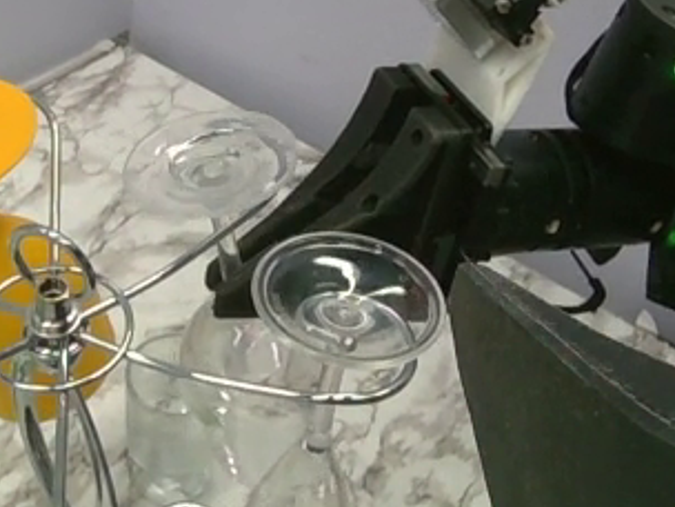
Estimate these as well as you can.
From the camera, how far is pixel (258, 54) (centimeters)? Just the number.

97.0

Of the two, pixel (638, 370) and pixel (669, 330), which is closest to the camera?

pixel (638, 370)

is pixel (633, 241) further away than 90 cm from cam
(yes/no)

no

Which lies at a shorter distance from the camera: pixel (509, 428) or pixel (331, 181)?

pixel (509, 428)

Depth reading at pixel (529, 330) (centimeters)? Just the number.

11.9

